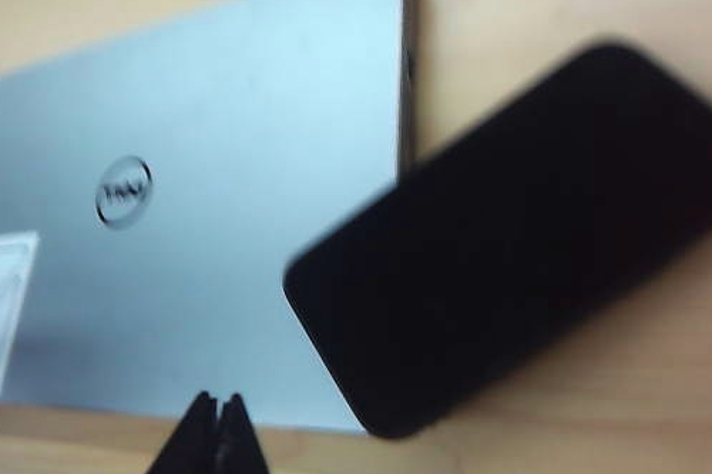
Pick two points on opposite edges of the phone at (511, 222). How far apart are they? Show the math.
Actual size ≈ 8.0 cm
Opposite edges: (454, 141), (581, 323)
Size in pixels = √((581 − 454)² + (323 − 141)²) = 222 px
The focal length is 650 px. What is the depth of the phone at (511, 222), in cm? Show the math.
Distance from the camera = focal length × actual size / size in pixels = 650 × 8.0 / 222 = 23.4 cm
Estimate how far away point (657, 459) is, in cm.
20.1
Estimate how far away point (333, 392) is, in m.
0.247
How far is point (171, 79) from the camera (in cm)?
37.2
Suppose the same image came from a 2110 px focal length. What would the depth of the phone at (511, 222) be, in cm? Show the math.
Distance from the camera = focal length × actual size / size in pixels = 2110 × 8.0 / 222 = 76.0 cm
